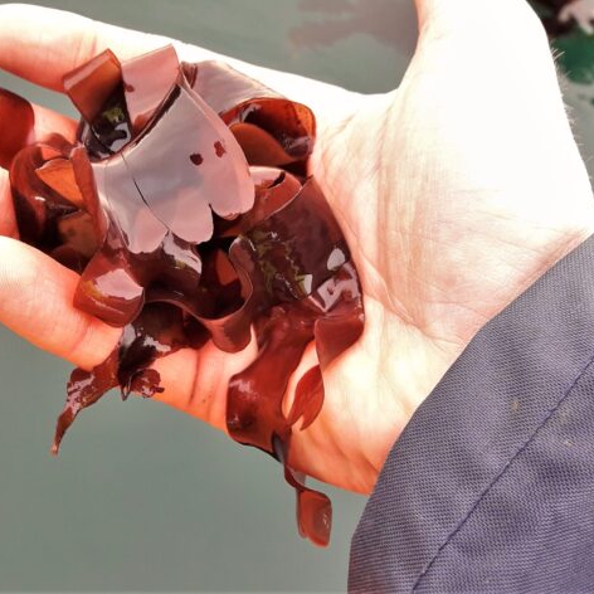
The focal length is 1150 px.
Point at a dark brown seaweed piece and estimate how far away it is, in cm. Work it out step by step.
Pixel: (196, 239)
Endpoints: (91, 62), (329, 530)
Apparent span = √((329 − 91)² + (530 − 62)²) = 525 px
Physical span ≈ 14.2 cm
Distance from the camera = focal length × physical span ÷ apparent span = 1150 × 14.2 ÷ 525 = 31.1 cm
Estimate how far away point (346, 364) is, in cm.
31.5
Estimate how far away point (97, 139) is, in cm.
33.1
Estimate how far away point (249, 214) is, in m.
0.309
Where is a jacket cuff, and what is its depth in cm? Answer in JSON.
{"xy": [515, 386], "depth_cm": 26.1}
